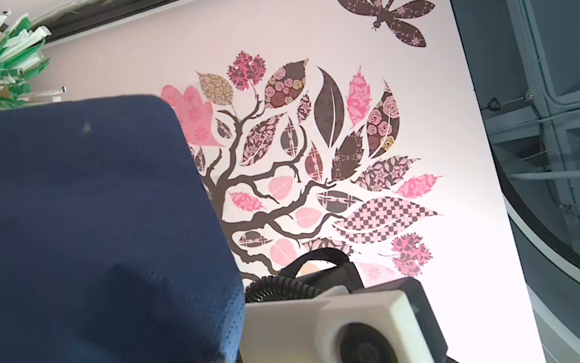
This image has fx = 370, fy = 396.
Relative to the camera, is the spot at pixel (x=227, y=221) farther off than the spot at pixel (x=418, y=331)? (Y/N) Y
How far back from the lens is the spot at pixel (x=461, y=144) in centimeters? 86.2 cm
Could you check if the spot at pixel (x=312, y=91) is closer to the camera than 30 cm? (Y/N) N
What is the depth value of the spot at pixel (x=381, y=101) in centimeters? 85.3 cm
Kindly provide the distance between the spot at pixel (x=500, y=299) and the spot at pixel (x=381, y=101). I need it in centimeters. 44.3 cm
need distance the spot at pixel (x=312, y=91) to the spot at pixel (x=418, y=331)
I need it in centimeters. 74.0 cm
